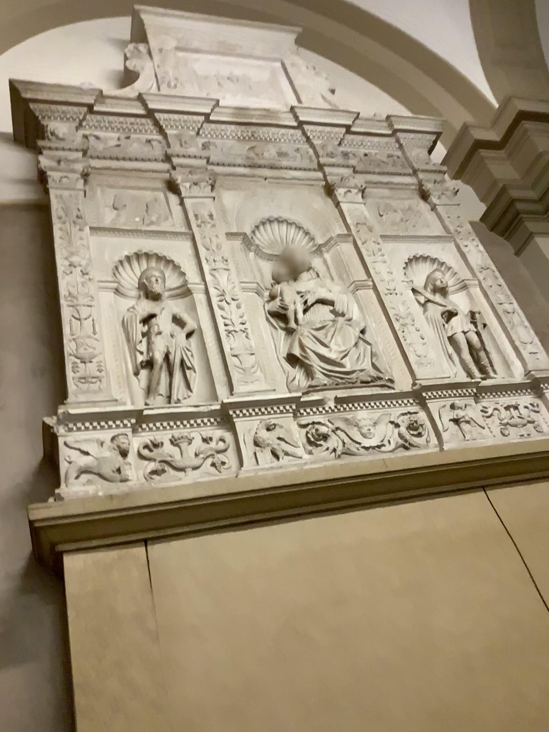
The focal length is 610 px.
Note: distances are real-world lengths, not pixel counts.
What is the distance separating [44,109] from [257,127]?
1.05 metres

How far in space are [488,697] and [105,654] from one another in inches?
42.9

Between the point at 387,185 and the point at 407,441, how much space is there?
1.64 m

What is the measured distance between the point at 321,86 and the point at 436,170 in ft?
2.78

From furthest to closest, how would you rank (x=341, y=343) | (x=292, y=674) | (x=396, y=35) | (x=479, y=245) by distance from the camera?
(x=396, y=35), (x=479, y=245), (x=341, y=343), (x=292, y=674)

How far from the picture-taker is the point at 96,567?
1691 millimetres

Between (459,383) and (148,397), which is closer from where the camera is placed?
(148,397)

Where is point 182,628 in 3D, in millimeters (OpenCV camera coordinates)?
(-248, 711, 1665)

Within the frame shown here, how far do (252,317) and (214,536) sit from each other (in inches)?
37.7

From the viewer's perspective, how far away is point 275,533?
1897mm

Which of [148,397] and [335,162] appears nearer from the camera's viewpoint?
[148,397]

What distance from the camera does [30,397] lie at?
7.30 ft

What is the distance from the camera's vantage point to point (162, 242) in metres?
2.63

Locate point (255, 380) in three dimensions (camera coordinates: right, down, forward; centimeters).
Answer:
(-7, 6, 229)

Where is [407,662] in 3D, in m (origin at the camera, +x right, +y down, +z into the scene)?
(0.38, 0.86, 1.77)

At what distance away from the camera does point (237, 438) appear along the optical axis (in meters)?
2.10

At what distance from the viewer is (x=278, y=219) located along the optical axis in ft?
9.70

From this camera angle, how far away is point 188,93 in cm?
324

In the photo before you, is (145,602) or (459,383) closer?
(145,602)

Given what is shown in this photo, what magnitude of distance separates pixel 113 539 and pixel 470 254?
2271mm

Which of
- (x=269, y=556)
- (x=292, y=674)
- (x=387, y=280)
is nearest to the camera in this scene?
(x=292, y=674)

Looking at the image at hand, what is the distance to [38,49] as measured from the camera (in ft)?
11.6

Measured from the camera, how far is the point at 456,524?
209 cm
